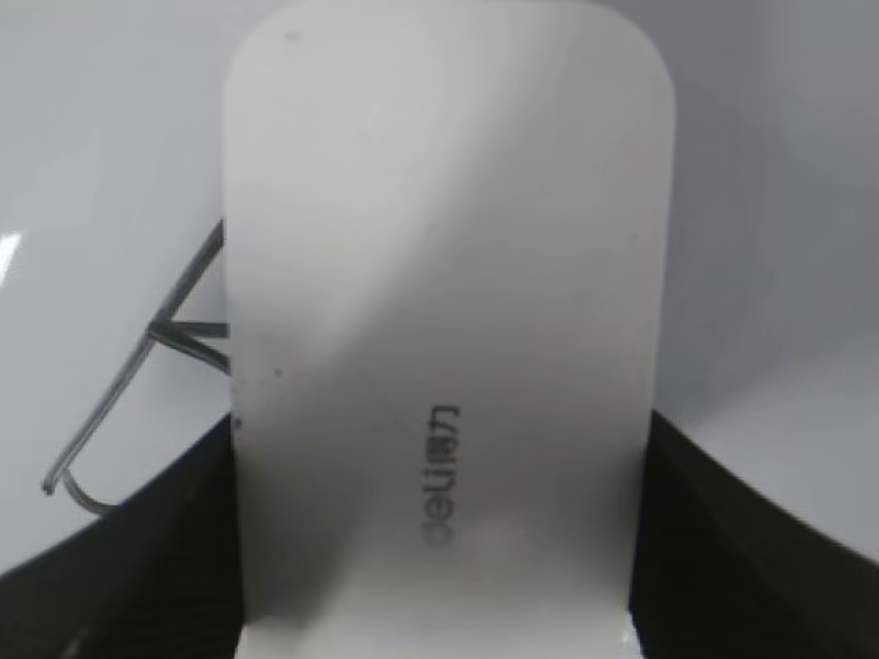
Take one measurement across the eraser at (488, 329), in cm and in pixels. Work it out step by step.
Actual span ≈ 6.2 cm
Opposite edges: (230, 329), (658, 329)
Apparent span = 658 - 230 = 428 px
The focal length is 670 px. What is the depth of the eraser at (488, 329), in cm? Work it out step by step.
Depth = focal length × actual span / apparent span = 670 × 6.2 / 428 = 9.7 cm
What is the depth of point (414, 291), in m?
0.096
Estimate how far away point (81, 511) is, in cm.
14.8
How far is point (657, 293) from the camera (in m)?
0.097
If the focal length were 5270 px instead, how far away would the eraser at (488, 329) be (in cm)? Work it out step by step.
Depth = focal length × actual span / apparent span = 5270 × 6.2 / 428 = 76.3 cm
